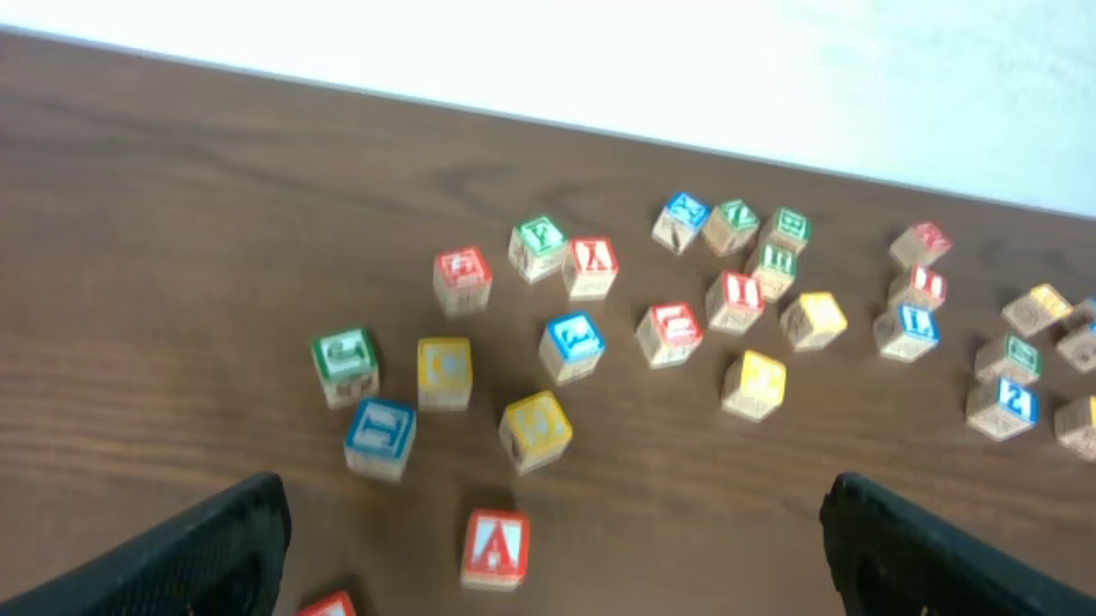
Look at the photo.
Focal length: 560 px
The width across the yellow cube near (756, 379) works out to 3.9 cm.
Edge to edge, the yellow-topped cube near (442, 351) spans 3.0 cm.
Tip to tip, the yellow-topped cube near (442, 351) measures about 4.4 cm.
